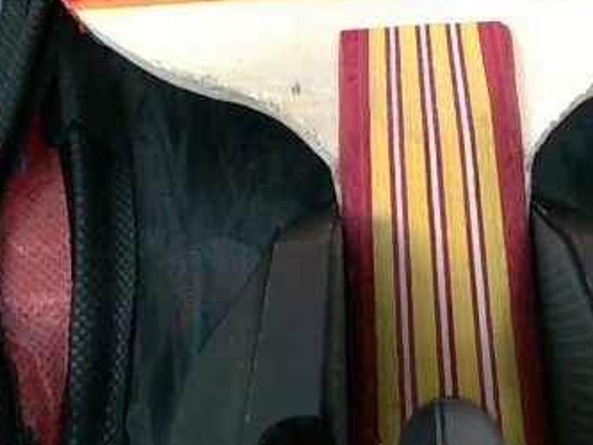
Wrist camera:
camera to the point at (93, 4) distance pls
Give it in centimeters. 10.5 cm
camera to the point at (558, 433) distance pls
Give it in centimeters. 7.4 cm
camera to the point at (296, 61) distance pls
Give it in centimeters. 10.0 cm
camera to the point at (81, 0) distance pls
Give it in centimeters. 10.6 cm
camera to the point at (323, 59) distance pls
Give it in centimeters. 9.9 cm
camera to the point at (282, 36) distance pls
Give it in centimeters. 10.1 cm
